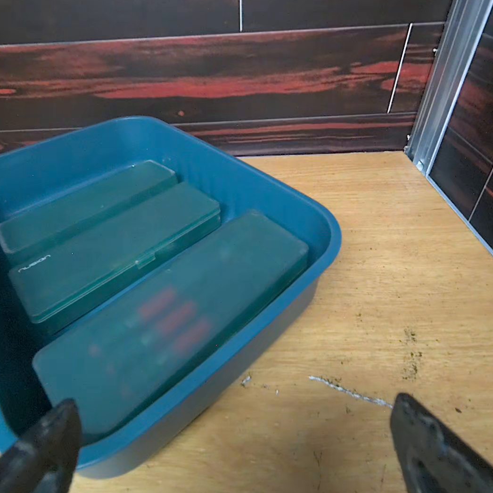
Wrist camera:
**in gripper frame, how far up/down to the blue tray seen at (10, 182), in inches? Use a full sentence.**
The up/down offset of the blue tray seen at (10, 182) from the tool axis, in the gripper's frame, is 1.1 in down.

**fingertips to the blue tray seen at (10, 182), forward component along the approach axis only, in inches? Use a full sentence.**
The gripper's remaining advance to be level with the blue tray is 11.3 in.

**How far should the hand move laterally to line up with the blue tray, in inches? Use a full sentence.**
The arm's lateral step to align the jaws with the blue tray is 10.2 in to the left.

